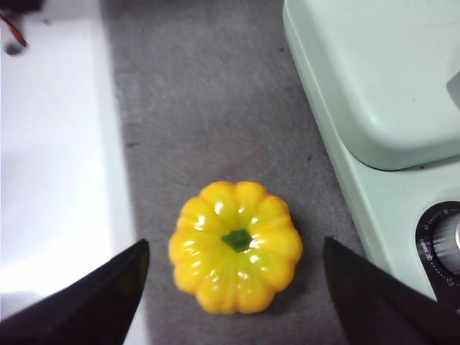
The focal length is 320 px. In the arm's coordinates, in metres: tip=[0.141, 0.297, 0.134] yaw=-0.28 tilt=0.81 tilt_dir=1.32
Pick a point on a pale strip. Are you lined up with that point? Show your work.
Pale strip: pixel (58, 180)
Going straight down, the gripper lands at: (240, 271)
Gap right in the picture ≈ -0.141 m
Gap up in the picture ≈ 0.074 m
Picture right, in the arm's axes = (cos(yaw), sin(yaw)) = (cos(-0.28), sin(-0.28)) = (0.961, -0.276)
Picture up, in the arm's axes = (-sin(yaw), cos(yaw)) = (0.276, 0.961)
Move = gap right × picture right + gap up × picture up = -0.141 × (0.961, -0.276) + 0.074 × (0.276, 0.961) = (-0.115, 0.110) m
Goal = tip + move = (0.141, 0.297) + (-0.115, 0.110) = (0.026, 0.407) m
Length of the move = √((-0.115)² + 0.110²) = 0.159 m
Lined up (within 0.02 m)? 0.159 ≥ 0.02, so no
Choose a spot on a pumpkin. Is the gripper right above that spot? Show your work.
Pumpkin: pixel (235, 246)
Going straight down, the gripper lands at: (240, 271)
Gap right in the picture ≈ -0.003 m
Gap up in the picture ≈ 0.014 m
Picture right, in the arm's axes = (cos(yaw), sin(yaw)) = (cos(-0.28), sin(-0.28)) = (0.961, -0.276)
Picture up, in the arm's axes = (-sin(yaw), cos(yaw)) = (0.276, 0.961)
Move = gap right × picture right + gap up × picture up = -0.003 × (0.961, -0.276) + 0.014 × (0.276, 0.961) = (0.001, 0.014) m
Goal = tip + move = (0.141, 0.297) + (0.001, 0.014) = (0.142, 0.311) m
Length of the move = √(0.001² + 0.014²) = 0.014 m
Lined up (within 0.02 m)? 0.014 < 0.02, so yes
